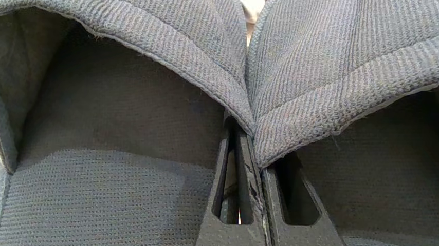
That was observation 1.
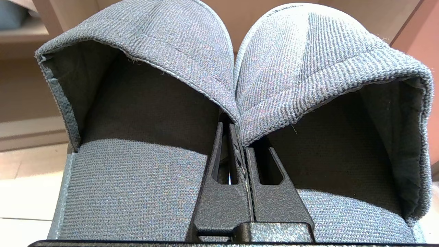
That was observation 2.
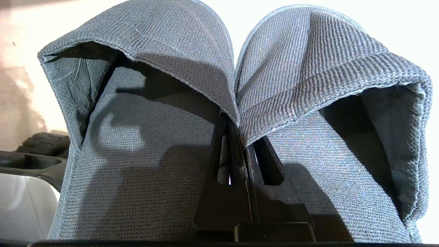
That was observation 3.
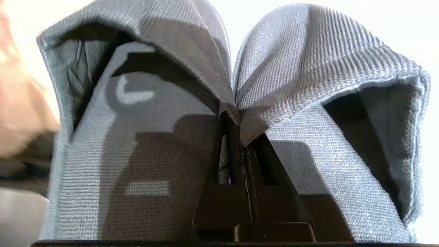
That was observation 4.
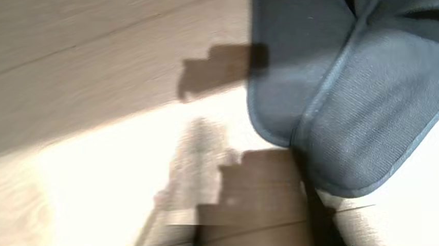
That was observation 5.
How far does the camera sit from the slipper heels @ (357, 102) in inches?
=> 8.7 inches
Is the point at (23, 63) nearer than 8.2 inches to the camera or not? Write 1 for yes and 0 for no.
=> 0
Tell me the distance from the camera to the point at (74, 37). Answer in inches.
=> 11.2 inches
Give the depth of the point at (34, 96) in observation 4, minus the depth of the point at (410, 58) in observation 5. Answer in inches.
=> 10.3 inches
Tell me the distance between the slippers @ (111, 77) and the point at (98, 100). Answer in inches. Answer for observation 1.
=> 0.5 inches
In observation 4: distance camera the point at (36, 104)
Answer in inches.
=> 18.9 inches
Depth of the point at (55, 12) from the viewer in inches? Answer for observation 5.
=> 11.2 inches
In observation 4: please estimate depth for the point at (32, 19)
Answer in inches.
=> 17.4 inches
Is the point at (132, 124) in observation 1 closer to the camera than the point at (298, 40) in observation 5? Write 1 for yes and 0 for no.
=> 1
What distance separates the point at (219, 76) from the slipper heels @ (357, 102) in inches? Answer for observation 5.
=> 4.1 inches
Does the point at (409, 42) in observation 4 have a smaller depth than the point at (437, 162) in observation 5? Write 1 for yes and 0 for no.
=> 0
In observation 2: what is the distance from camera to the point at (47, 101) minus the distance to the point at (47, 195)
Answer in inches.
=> 6.4 inches
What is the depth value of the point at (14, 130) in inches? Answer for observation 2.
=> 30.3 inches
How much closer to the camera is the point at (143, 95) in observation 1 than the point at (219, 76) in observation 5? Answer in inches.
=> 3.9 inches
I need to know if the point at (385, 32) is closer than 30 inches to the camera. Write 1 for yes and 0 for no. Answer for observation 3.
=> 1
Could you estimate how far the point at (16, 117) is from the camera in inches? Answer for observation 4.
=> 19.2 inches
